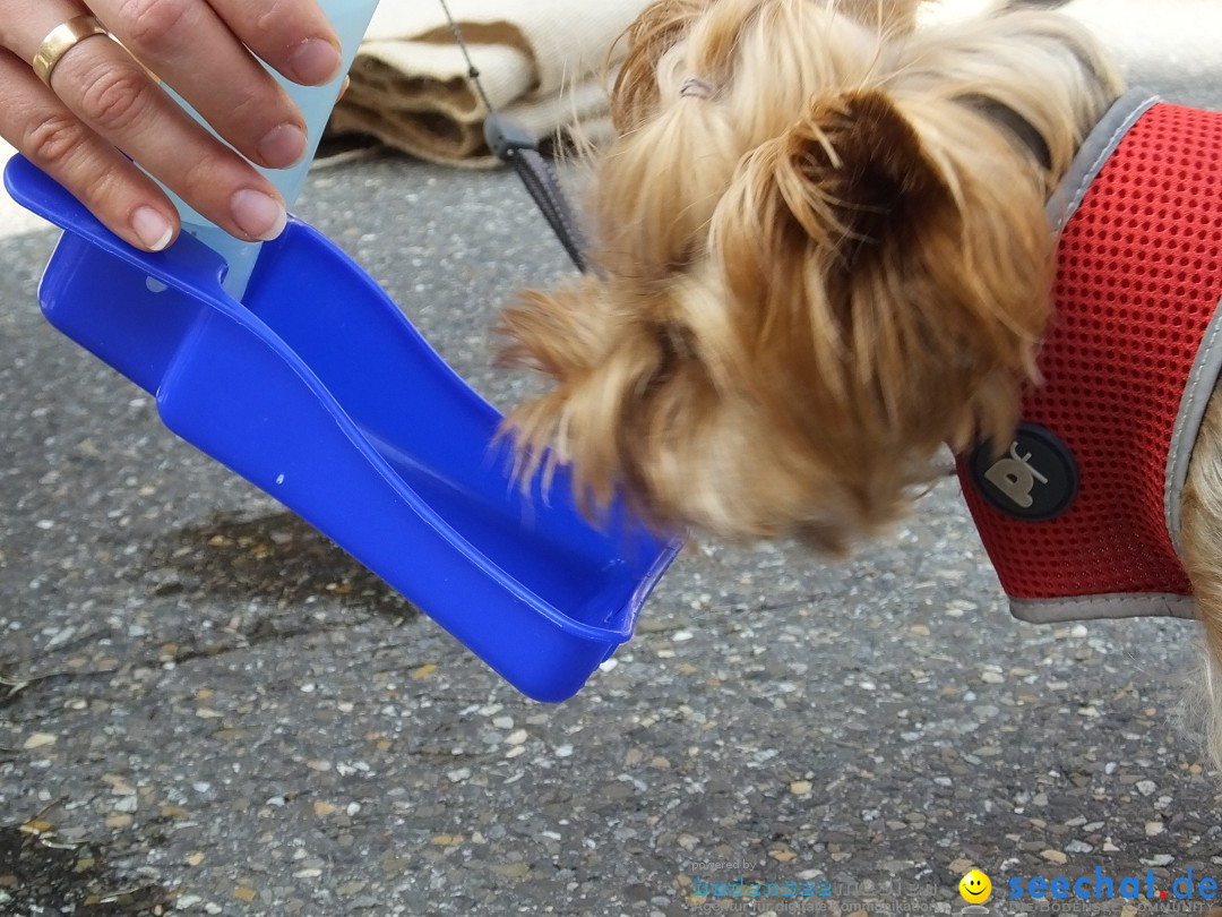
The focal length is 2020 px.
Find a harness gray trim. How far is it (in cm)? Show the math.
Position in the image: (1102, 608)
Edges: (1009, 610), (1195, 602)
Apparent size = √((1195 − 1009)² + (610 − 602)²) = 186 px
Real size ≈ 5.3 cm
Depth = focal length × real size ÷ apparent size = 2020 × 5.3 ÷ 186 = 57.6 cm
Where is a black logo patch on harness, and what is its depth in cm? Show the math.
Position in the image: (1027, 474)
Edges: (972, 468), (1078, 482)
Apparent size = √((1078 − 972)² + (482 − 468)²) = 107 px
Real size ≈ 2.9 cm
Depth = focal length × real size ÷ apparent size = 2020 × 2.9 ÷ 107 = 54.7 cm
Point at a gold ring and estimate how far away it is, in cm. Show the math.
Position in the image: (63, 43)
Edges: (34, 69), (94, 17)
Apparent size = √((94 − 34)² + (69 − 17)²) = 79 px
Real size ≈ 2.0 cm
Depth = focal length × real size ÷ apparent size = 2020 × 2.0 ÷ 79 = 51.1 cm
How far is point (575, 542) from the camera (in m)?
0.68
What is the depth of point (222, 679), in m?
0.74
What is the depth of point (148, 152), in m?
0.52
